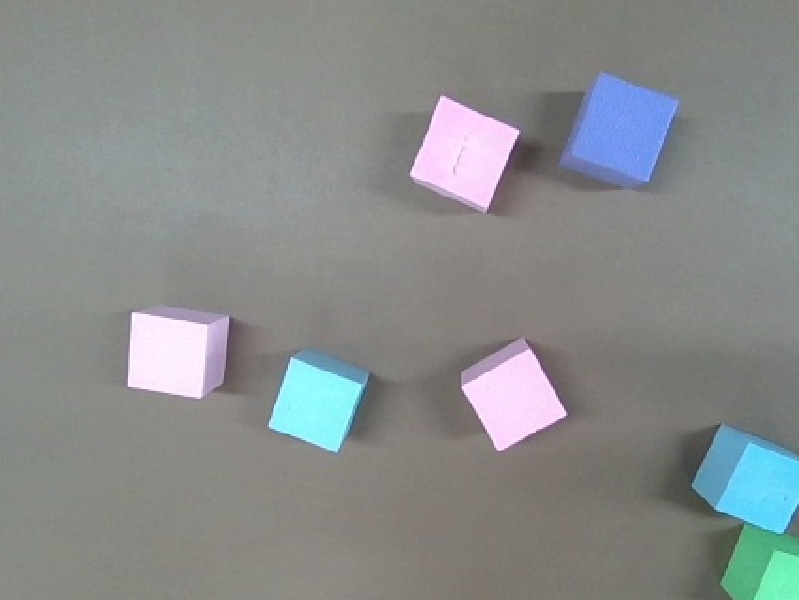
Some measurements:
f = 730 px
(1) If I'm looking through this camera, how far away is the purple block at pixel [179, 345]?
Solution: Estimated at 56.6 cm.
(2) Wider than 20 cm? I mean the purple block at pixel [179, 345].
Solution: no
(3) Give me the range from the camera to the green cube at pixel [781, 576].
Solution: Close to 58.7 cm.
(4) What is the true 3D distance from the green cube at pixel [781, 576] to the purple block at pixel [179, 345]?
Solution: Roughly 51.5 cm.
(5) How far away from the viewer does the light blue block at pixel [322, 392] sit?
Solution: About 57.0 cm.
